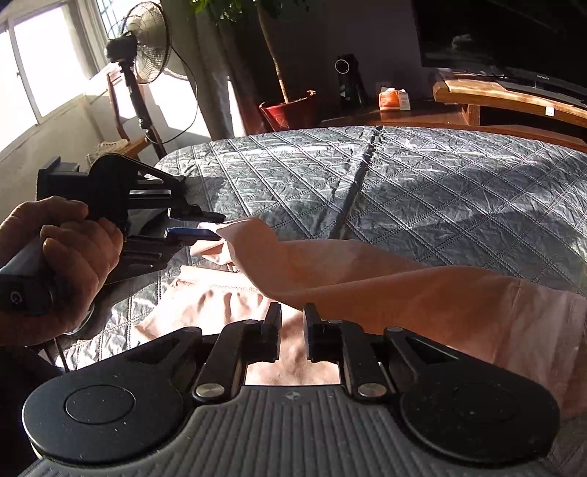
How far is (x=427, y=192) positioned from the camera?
0.33 m

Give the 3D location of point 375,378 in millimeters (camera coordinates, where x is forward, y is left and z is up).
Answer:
(60, -20, -33)

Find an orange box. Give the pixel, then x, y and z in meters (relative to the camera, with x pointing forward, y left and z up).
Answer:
[393, 100], at (0.937, -0.402, 0.583)

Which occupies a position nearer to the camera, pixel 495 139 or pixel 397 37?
pixel 495 139

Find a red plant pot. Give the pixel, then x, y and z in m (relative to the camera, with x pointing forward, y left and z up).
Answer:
[290,110], at (0.999, 0.012, 0.538)

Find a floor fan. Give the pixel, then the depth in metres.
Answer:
[147,40], 0.790 metres

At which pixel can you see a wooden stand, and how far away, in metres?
(495, 95), 0.624 metres

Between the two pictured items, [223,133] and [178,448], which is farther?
[223,133]

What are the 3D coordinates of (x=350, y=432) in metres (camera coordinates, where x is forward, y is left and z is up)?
(0.043, -0.011, -0.036)

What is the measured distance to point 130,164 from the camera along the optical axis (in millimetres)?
196

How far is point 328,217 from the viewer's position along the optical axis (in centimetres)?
33.7

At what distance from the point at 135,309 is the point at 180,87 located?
1168 mm

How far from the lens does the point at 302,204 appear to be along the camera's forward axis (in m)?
0.38

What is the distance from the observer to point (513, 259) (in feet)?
0.71

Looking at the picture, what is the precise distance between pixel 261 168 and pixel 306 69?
0.88 metres

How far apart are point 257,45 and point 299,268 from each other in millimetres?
1223

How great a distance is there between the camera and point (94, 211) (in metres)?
0.18

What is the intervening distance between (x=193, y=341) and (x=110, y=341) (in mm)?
286

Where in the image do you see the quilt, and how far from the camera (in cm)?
[404, 184], 35.7 cm

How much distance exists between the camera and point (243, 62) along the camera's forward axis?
1061 millimetres

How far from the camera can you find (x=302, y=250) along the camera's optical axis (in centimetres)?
27.8

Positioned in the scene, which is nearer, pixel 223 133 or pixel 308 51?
pixel 308 51

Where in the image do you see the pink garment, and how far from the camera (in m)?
(404, 294), 0.187 m
